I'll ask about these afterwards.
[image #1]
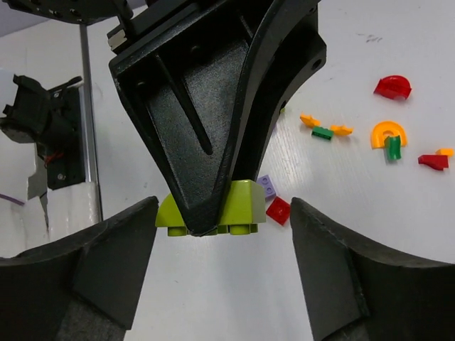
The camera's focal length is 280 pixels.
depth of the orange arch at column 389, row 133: 42 cm.
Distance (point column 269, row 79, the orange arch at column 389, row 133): 34 cm.
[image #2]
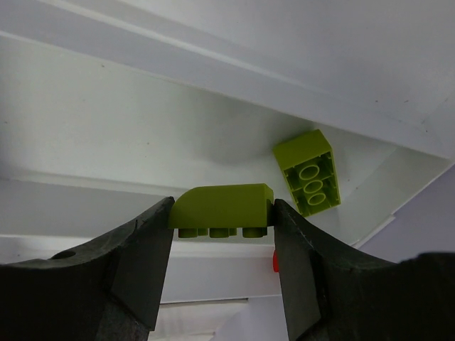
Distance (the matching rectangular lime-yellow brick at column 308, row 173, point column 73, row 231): 14 cm.
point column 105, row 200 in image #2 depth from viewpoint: 17 cm.
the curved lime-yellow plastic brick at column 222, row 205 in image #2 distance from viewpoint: 13 cm.
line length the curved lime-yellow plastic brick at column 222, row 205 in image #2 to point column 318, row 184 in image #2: 8 cm.
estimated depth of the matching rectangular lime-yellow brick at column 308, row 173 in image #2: 17 cm.
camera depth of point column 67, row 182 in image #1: 49 cm.
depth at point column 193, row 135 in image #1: 12 cm.
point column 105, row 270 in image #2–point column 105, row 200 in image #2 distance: 11 cm.
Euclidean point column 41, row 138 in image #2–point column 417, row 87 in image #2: 22 cm.
